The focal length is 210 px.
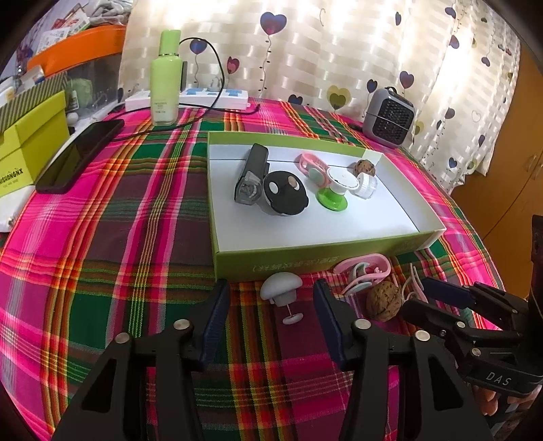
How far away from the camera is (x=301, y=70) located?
41.6cm

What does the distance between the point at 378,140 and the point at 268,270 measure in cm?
44.2

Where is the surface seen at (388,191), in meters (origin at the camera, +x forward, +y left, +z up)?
(0.256, -0.163, 0.055)

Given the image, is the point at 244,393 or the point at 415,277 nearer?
the point at 244,393

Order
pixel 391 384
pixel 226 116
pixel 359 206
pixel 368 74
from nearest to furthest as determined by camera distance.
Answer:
1. pixel 391 384
2. pixel 359 206
3. pixel 226 116
4. pixel 368 74

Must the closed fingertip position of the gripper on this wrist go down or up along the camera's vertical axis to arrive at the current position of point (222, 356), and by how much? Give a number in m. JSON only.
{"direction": "down", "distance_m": 0.036}

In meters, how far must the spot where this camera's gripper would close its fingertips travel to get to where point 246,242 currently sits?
0.039

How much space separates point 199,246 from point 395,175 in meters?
0.259

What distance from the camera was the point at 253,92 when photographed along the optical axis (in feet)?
1.479

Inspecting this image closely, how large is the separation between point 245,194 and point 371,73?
58.3 cm

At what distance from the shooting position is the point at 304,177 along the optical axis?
0.736ft

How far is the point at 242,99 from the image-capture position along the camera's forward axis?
0.334 meters

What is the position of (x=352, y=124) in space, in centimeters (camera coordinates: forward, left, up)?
(45.5, -20.7, 27.0)

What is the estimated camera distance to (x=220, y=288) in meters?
0.103

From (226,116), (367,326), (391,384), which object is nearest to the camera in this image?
(367,326)

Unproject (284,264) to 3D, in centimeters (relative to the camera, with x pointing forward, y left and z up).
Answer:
(12.4, -0.8, -2.0)

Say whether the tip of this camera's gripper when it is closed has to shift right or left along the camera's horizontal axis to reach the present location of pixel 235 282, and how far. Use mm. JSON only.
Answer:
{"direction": "left", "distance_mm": 23}

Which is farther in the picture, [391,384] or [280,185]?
[280,185]

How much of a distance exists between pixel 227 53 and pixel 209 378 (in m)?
0.589

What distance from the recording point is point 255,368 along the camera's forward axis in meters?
0.098

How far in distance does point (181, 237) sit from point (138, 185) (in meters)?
0.084

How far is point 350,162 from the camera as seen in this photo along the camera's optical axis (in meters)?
0.260

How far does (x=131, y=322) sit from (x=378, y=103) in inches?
20.50

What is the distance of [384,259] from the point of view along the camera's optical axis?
149mm

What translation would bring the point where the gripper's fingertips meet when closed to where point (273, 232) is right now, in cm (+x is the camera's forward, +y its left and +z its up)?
(3.4, -0.2, 3.3)

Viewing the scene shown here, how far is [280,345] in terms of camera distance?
11.0cm

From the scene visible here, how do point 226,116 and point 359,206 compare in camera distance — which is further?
point 226,116
